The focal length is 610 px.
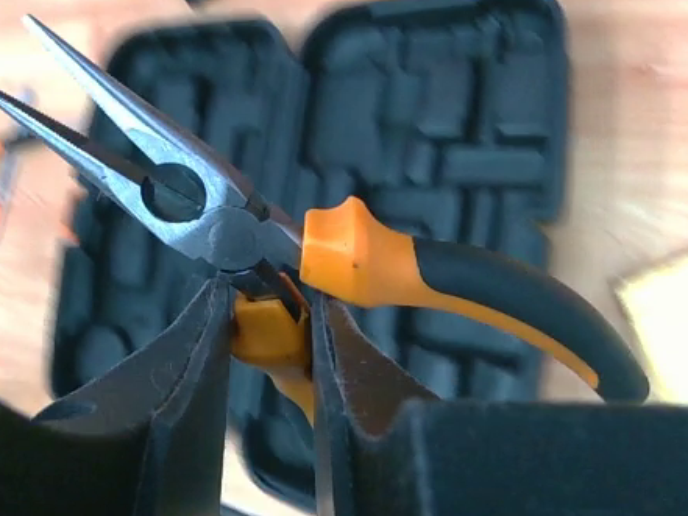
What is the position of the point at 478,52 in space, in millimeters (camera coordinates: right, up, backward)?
(65, 100, -294)

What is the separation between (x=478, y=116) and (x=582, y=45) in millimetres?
69

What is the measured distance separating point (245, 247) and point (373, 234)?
0.099 ft

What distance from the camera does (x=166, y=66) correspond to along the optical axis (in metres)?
0.400

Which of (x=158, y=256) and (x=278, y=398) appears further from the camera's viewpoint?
(x=158, y=256)

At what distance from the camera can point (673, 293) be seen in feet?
0.873

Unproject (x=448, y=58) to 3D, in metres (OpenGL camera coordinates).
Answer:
(0.052, 0.100, -0.301)

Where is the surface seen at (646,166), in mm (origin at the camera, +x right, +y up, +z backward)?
(138, 42, -284)

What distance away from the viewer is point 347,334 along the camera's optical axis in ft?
0.363

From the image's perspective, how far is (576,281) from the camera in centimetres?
29.1

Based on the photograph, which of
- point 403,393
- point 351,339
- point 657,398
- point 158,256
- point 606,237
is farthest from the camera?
point 158,256

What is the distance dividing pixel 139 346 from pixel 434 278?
0.297 m

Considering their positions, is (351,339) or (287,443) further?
(287,443)

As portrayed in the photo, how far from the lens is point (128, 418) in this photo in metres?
0.071

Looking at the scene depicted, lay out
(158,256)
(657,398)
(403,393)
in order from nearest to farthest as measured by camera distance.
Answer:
(403,393), (657,398), (158,256)

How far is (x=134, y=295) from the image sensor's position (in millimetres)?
377

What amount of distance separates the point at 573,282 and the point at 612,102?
0.288ft

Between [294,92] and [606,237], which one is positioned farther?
[294,92]

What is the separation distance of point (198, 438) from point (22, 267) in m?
0.415

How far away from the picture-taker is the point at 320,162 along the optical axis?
328mm

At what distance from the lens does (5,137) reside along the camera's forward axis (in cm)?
46.0

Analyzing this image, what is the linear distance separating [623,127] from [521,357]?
121mm

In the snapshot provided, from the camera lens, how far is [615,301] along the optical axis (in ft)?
0.929
